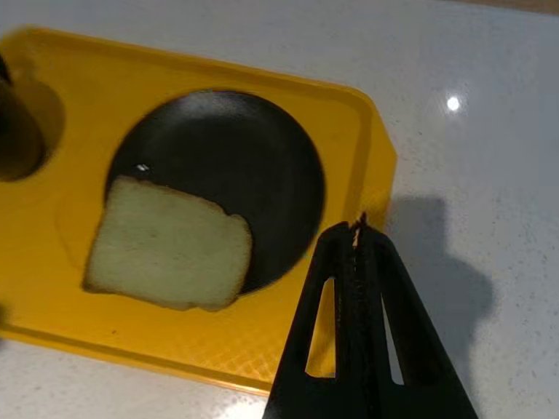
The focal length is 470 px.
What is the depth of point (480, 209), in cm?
43.5
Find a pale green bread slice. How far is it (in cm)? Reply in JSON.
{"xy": [168, 248], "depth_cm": 40.4}
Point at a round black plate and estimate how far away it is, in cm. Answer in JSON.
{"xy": [232, 152], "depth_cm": 43.8}
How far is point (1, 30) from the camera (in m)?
0.457
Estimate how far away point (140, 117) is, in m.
0.451
